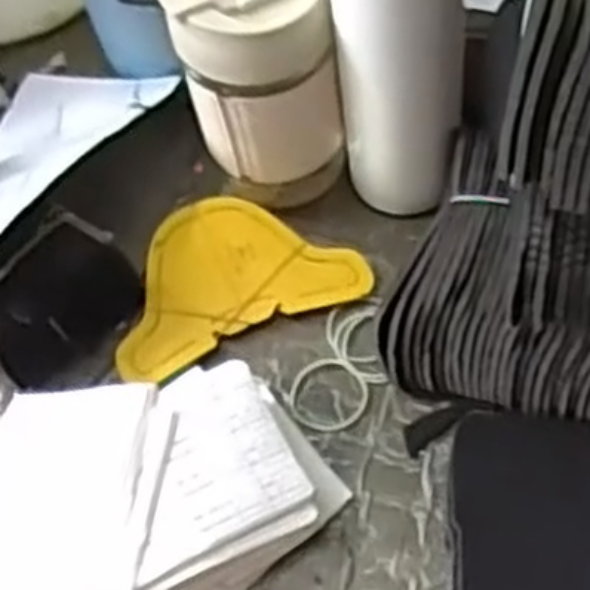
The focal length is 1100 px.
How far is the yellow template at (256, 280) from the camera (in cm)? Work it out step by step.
Edge pixels: (115, 366), (368, 261)
Physical size ≈ 15.5 cm
Size in the image = sqrt((368 - 115)^2 + (366 - 261)^2) = 274 px
Distance = focal length * physical size / size in the image = 1100 * 15.5 / 274 = 62.2 cm
